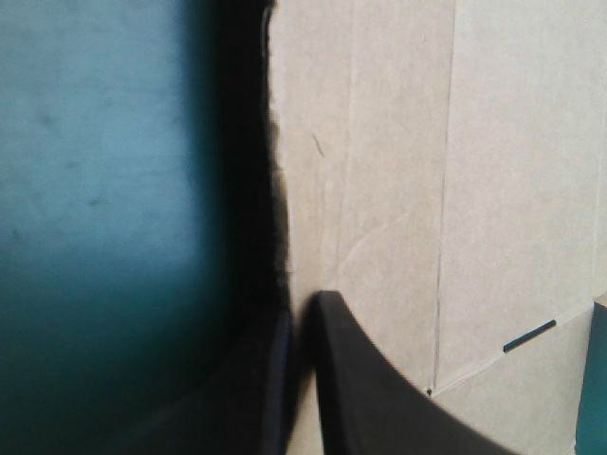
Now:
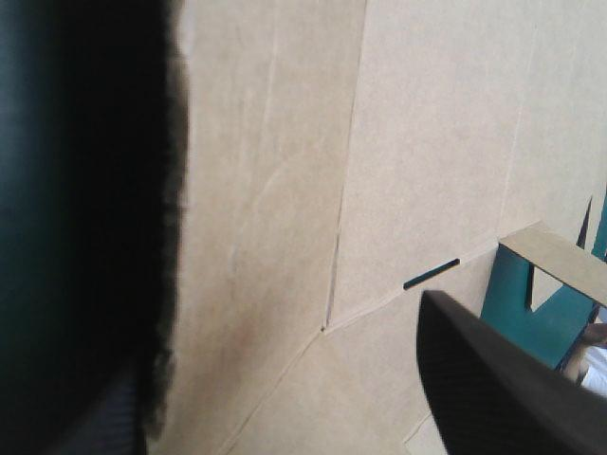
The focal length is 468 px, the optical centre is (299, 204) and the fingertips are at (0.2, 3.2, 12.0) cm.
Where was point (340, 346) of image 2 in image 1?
[448, 409]
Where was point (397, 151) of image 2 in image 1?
[487, 218]
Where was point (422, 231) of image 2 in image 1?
[516, 293]
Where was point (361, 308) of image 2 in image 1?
[465, 371]
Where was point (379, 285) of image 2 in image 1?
[480, 348]
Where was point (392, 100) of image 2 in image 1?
[477, 173]
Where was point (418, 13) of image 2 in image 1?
[494, 96]
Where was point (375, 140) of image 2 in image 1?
[465, 210]
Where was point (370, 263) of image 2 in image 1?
[469, 326]
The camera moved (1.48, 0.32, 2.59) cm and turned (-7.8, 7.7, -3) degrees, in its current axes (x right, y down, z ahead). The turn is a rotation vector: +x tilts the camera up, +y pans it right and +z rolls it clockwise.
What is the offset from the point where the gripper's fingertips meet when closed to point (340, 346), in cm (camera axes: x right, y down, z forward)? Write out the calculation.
Same point in image 1: (448, 409)
Lens distortion: small
Corrected for the turn = (448, 409) rotated by (7.8, -7.7, 3) degrees = (367, 337)
Disparity in x = 367 - 340 = 27 px
Pixels from centre = 367 - 299 = 68 px
Depth = (focal length * move right - pixels from centre * move ahead) / disparity = (468 * 1.48 - 68 * 2.59) / 27 = (692.64 - 176.12) / 27 = 516.52 / 27 = 19.1 cm
Right of the camera = (x - centre x) * depth / focal length = (340 - 299) * 19.1 / 468 = 1.7 cm
Down from the camera = (y - centre y) * depth / focal length = (346 - 204) * 19.1 / 468 = 5.8 cm
Offset = (right, down, depth) - fingertips = (1.7, 5.8, 19.1) - (0.2, 3.2, 12.0) = (1.5, 2.6, 7.1) cm
Between the fingers? no
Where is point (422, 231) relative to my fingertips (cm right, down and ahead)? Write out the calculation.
Same point in image 1: (516, 293)
Lens distortion: small, but the parallax is too slight for a reliable depth
Estimated depth ~ 23.0 cm
Right of the camera = (x - centre x) * depth / focal length = (422 - 299) * 23.0 / 468 = 6.0 cm
Down from the camera = (y - centre y) * depth / focal length = (231 - 204) * 23.0 / 468 = 1.3 cm
Offset = (right, down, depth) - fingertips = (6.0, 1.3, 23.0) - (0.2, 3.2, 12.0) = (5.8, -1.9, 11.0) cm
Between the fingers? no
